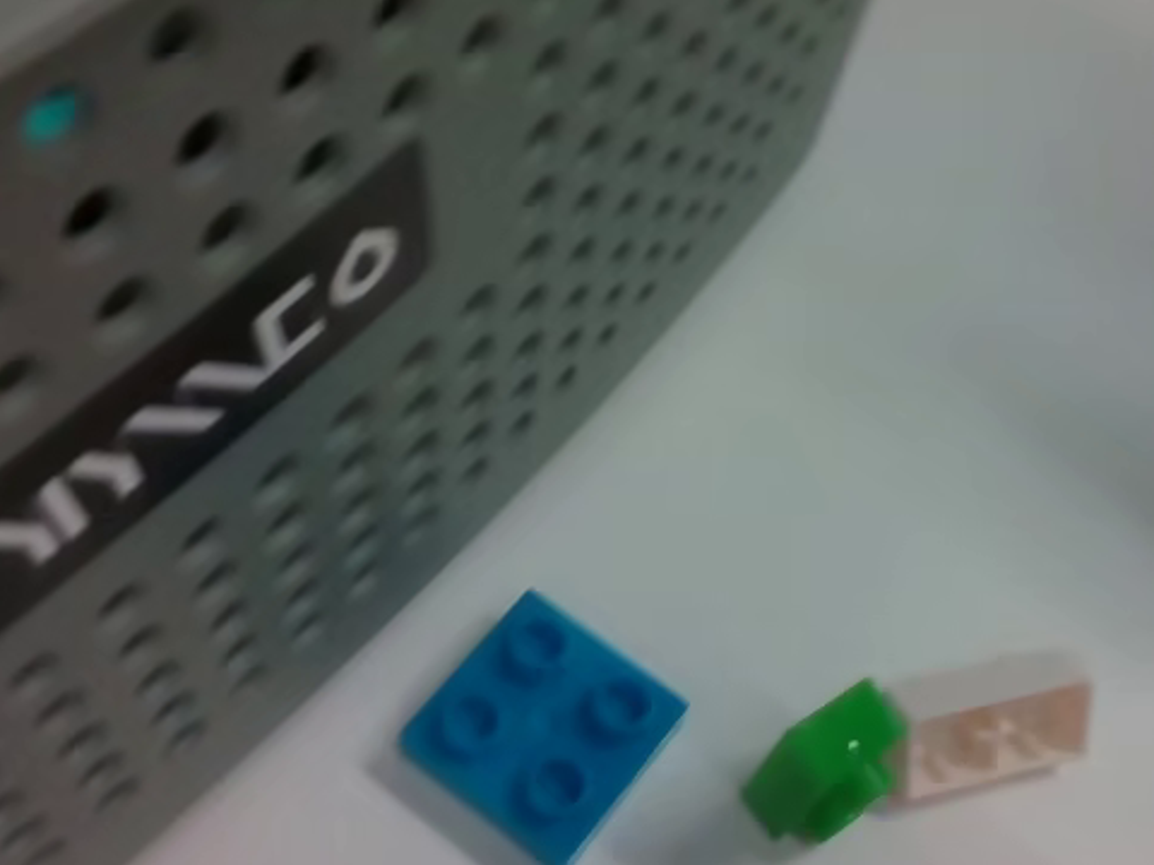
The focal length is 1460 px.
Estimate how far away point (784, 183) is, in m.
0.27
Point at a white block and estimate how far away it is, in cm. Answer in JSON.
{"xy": [996, 724], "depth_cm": 22.7}
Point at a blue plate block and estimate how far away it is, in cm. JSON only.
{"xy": [542, 729], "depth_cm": 21.7}
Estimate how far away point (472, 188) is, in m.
0.15
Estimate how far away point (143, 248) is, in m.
0.11
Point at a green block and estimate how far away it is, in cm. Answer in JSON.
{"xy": [828, 760], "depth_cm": 19.9}
